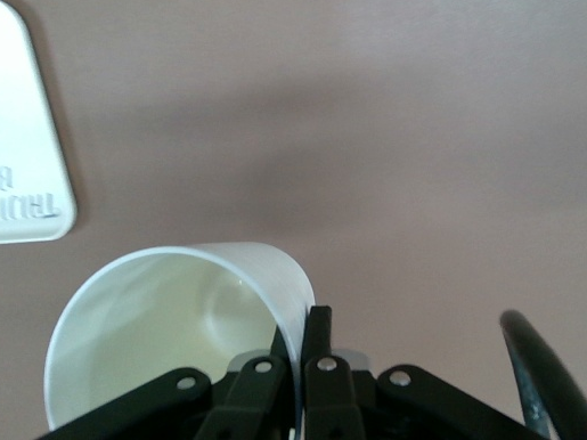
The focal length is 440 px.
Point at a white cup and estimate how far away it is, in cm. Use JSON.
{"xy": [168, 308], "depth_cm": 18.6}
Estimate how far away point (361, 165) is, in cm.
37.5
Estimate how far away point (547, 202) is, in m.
0.366
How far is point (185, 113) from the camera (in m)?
0.380
